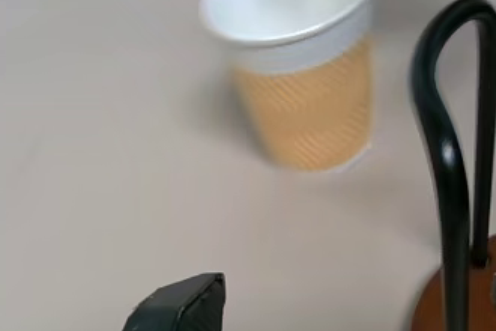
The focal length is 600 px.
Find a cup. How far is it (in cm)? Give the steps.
Pixel: (289, 12)
Edge pixels: (228, 58), (369, 60)
Span in the image = √((369 − 228)² + (60 − 58)²) = 141 px
Real span ≈ 6.2 cm
Distance from the camera = focal length × real span / span in the image = 600 × 6.2 / 141 = 26.4 cm
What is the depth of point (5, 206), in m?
0.328
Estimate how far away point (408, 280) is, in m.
0.242
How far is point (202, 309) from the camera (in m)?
0.086
